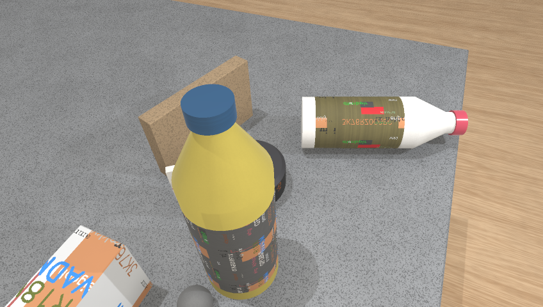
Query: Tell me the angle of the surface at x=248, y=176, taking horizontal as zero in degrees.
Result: 61
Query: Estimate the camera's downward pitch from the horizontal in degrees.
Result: 47
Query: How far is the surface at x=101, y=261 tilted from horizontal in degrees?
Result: 0
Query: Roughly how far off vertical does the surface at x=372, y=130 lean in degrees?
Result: 26
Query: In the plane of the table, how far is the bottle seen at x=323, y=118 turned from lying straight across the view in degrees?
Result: 2
